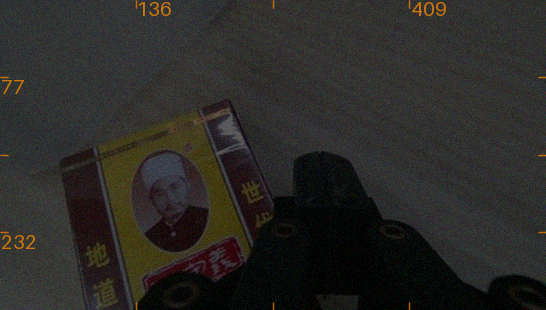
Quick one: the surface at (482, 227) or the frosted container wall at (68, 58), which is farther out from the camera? The frosted container wall at (68, 58)
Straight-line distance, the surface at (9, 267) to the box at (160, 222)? 5.7 cm
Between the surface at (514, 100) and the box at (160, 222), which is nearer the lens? The box at (160, 222)
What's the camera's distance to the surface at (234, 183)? 11.6 cm
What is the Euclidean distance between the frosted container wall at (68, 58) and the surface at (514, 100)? 20.7 cm
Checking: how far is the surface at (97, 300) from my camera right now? 10.5 cm
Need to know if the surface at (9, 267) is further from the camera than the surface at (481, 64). No
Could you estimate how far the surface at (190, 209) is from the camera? 11.3 cm
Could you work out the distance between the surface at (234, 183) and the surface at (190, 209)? 1.8 cm
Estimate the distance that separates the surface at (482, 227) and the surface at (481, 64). 8.0 cm
